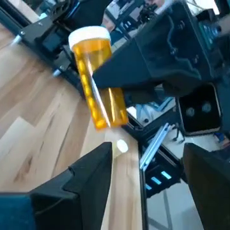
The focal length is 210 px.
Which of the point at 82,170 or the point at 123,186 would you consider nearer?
the point at 82,170

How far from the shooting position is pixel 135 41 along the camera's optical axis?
0.466 feet

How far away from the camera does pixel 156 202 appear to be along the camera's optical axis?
2.151m

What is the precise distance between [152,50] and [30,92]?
13.22 inches

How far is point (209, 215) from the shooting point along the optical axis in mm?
77

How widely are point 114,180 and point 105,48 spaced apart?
355mm

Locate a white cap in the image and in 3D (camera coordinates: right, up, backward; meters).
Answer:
(90,36), at (-0.017, 0.054, -0.145)

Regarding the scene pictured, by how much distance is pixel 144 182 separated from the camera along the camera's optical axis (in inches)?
21.11

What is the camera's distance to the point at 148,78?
0.143m

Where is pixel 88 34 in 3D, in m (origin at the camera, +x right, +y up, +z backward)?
(-0.018, 0.056, -0.144)

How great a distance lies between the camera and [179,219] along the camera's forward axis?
2.302 metres

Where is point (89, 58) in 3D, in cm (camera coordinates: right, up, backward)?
(-1.8, 4.0, -15.0)

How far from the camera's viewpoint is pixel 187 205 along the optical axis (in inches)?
104.42

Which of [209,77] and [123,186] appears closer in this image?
[209,77]

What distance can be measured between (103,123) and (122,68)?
0.132 ft

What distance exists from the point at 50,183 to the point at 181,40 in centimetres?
12.1

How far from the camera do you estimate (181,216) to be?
2.377 m

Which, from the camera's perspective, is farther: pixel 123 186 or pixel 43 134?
pixel 123 186
